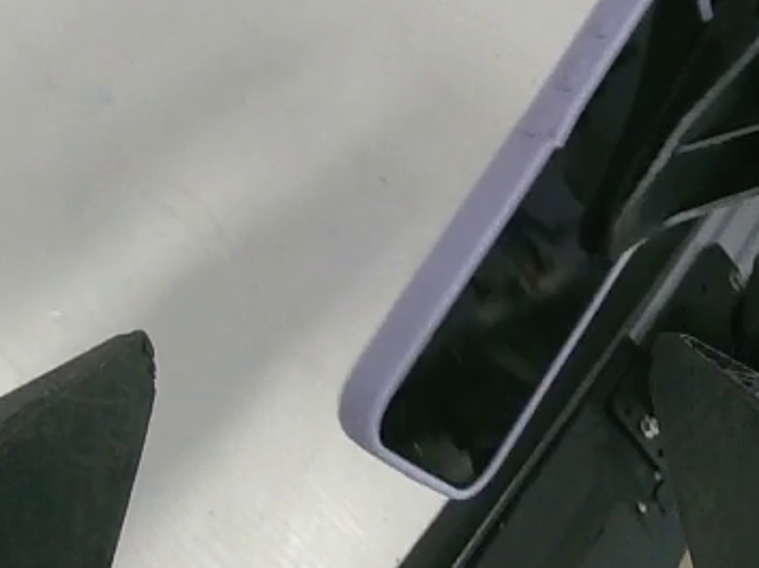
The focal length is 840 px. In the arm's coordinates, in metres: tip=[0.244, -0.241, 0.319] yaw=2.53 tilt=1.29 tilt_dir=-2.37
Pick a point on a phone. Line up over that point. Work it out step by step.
Phone: at (444, 386)
Going straight down, the gripper lands at: (53, 477)
Error right in the image ≈ 0.038 m
Error up in the image ≈ 0.005 m
Image right, in the arm's axes = (cos(yaw), sin(yaw)) = (cos(2.53), sin(2.53)) = (-0.819, 0.574)
Image up, in the arm's axes = (-sin(yaw), cos(yaw)) = (-0.574, -0.819)
Move = error right × image right + error up × image up = 0.038 × (-0.819, 0.574) + 0.005 × (-0.574, -0.819) = (-0.034, 0.018) m
Target = tip + move = (0.244, -0.241) + (-0.034, 0.018) = (0.210, -0.223) m
Length of the move = √((-0.034)² + 0.018²) = 0.038 m
Lined up to begin with (within 0.02 m)? 0.038 ≥ 0.02, so no
